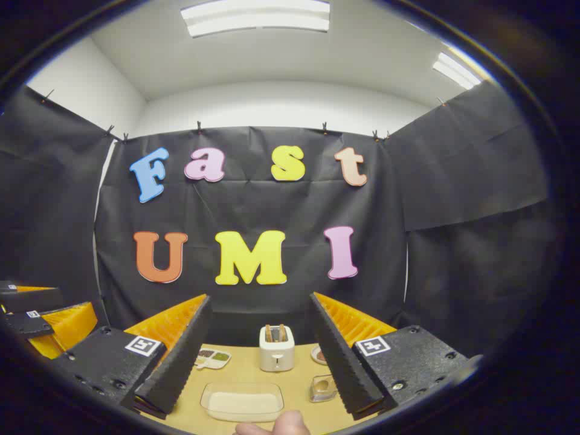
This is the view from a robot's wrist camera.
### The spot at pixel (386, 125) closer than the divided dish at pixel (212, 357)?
No

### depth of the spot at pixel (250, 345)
Roughly 75.9 centimeters

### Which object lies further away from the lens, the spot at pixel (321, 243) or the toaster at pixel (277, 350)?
The spot at pixel (321, 243)

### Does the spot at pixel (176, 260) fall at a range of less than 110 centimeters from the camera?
Yes

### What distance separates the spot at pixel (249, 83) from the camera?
Roughly 146.7 centimeters

